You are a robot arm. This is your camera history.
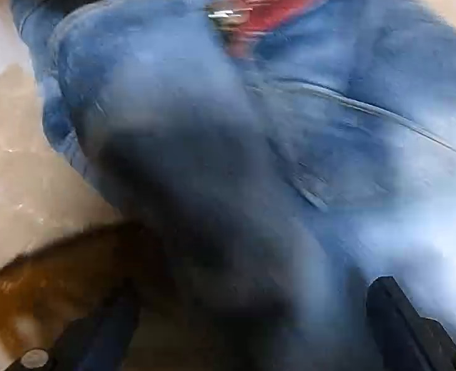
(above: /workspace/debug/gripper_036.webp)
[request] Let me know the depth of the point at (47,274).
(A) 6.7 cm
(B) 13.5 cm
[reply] (B)
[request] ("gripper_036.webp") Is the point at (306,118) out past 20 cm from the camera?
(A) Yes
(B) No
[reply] (B)
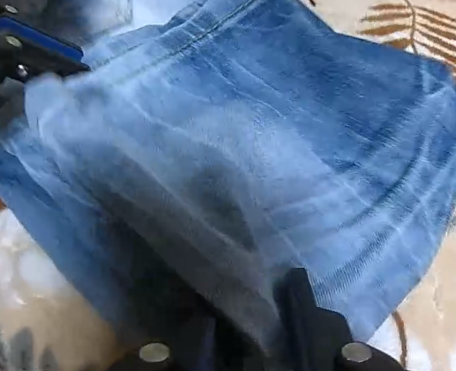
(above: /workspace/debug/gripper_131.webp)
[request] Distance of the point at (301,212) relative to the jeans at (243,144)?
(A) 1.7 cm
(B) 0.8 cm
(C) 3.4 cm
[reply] (C)
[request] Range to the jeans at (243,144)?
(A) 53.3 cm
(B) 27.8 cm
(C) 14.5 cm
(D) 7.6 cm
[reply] (C)
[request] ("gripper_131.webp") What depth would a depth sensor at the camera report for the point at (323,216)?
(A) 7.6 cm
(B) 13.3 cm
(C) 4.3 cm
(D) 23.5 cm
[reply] (B)
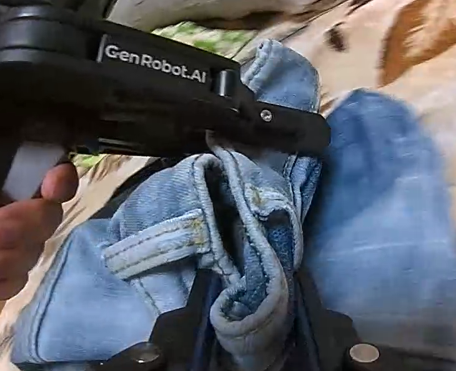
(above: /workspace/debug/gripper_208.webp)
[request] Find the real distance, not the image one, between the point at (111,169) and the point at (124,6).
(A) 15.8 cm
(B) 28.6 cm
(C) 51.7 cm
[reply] (B)
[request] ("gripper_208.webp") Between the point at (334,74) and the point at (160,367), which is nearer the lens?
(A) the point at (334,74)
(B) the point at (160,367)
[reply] (B)
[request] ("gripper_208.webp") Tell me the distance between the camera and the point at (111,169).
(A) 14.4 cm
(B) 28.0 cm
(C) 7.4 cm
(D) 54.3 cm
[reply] (D)
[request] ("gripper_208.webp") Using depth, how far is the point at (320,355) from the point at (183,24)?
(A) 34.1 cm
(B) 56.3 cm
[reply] (B)
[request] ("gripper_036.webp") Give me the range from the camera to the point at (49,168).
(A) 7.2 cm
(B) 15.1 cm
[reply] (B)
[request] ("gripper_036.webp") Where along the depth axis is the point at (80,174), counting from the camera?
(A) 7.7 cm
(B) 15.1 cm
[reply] (B)
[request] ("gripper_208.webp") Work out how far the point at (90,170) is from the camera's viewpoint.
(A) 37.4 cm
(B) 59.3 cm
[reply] (B)
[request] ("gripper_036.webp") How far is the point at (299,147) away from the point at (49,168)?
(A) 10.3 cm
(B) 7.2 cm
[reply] (A)
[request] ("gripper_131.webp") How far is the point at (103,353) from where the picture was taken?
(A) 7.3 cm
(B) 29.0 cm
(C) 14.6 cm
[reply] (C)
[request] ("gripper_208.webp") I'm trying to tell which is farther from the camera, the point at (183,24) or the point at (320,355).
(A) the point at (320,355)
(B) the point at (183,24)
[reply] (B)
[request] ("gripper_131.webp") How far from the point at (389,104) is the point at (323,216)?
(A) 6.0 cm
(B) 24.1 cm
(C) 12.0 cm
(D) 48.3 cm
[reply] (A)
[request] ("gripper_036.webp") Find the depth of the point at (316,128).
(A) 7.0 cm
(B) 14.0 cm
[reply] (B)
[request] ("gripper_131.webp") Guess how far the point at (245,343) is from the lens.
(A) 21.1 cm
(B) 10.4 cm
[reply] (B)
